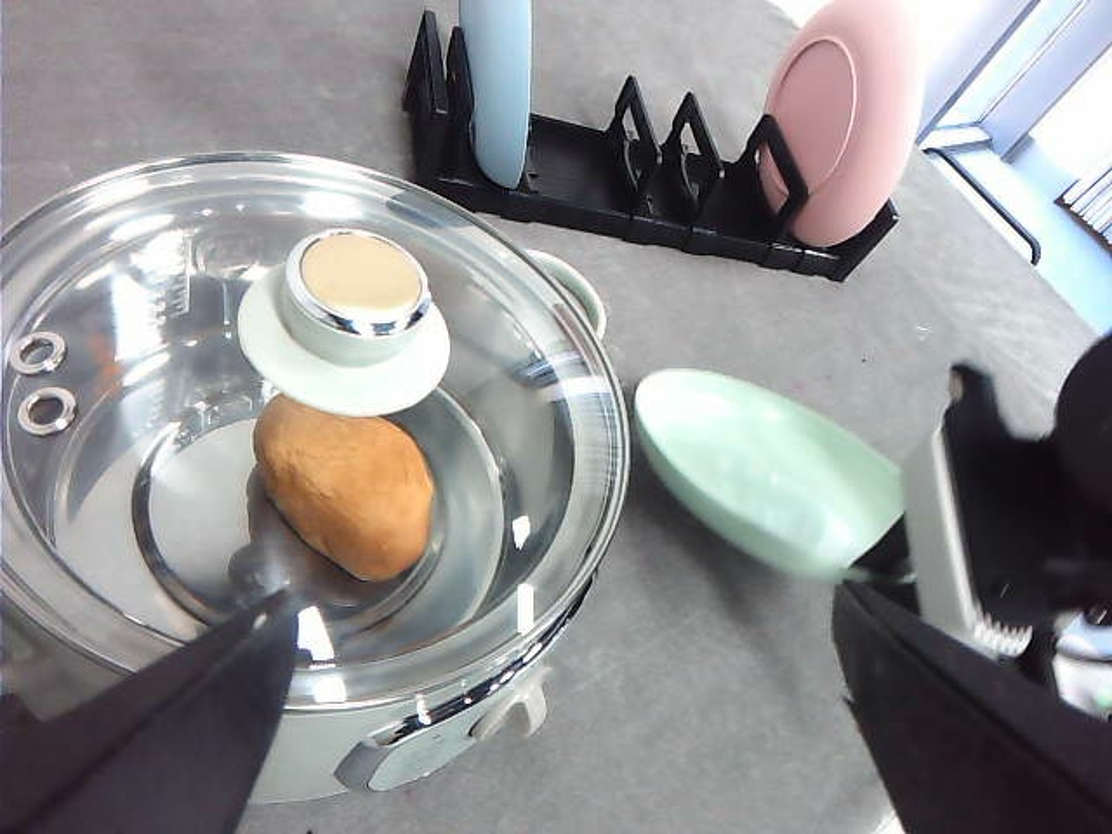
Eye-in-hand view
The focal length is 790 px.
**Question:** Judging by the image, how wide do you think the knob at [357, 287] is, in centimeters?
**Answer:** Something like 6.2 centimeters.

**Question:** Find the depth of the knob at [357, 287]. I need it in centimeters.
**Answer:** It's 25.8 centimeters away.

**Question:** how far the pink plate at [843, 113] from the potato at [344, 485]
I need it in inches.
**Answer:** It's about 19.5 inches.

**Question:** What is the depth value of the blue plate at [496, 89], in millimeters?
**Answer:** It's 482 millimeters away.

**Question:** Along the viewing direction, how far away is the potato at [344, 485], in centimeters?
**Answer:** 32.2 centimeters, roughly.

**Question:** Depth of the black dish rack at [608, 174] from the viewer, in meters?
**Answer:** Estimated at 0.690 meters.

